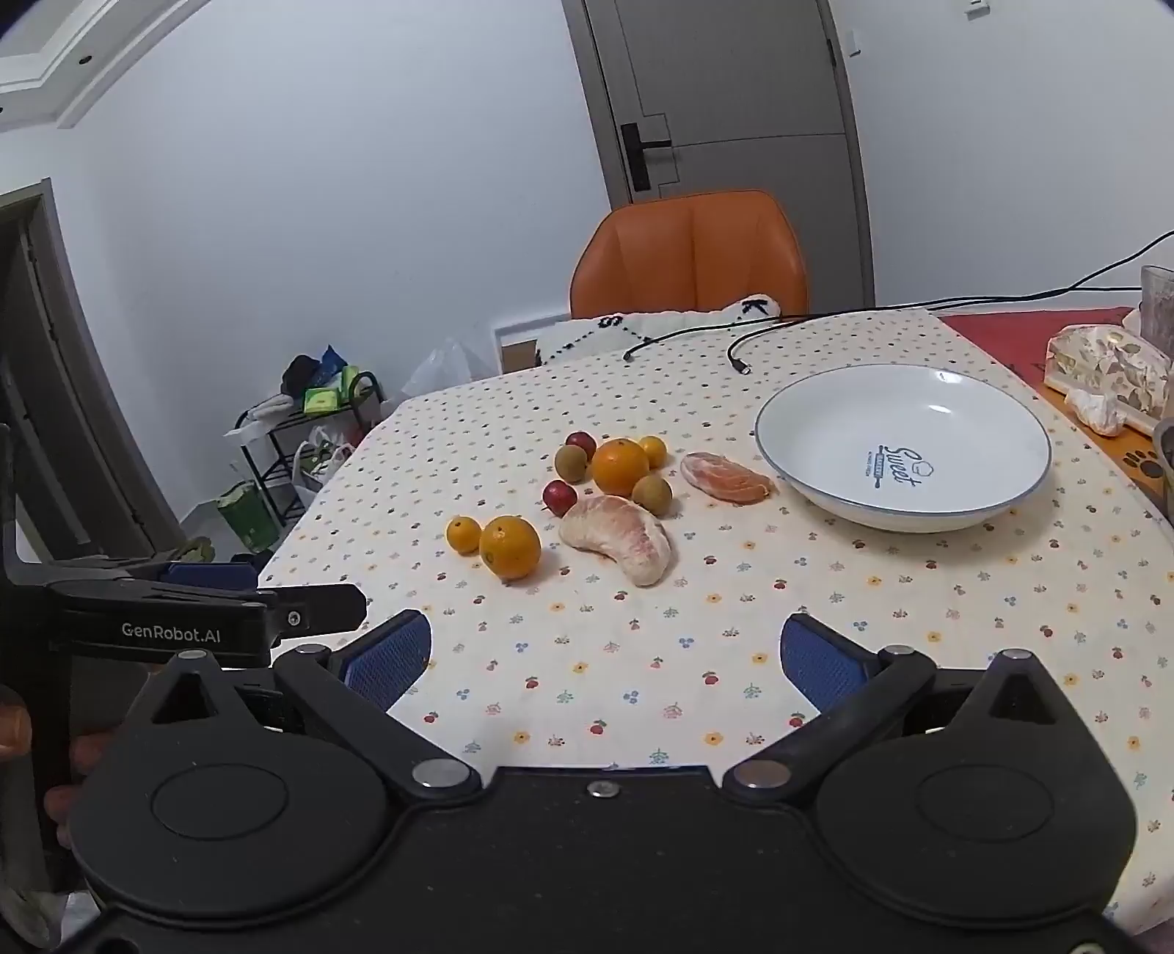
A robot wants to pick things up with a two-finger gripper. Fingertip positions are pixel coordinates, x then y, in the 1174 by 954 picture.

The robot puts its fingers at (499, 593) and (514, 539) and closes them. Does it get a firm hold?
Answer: Yes

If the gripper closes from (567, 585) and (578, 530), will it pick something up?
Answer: No

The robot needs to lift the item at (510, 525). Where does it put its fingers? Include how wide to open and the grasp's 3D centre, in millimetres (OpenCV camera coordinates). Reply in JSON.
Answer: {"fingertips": [[492, 596], [551, 536]], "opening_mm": 61, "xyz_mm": [-50, 49, 335]}

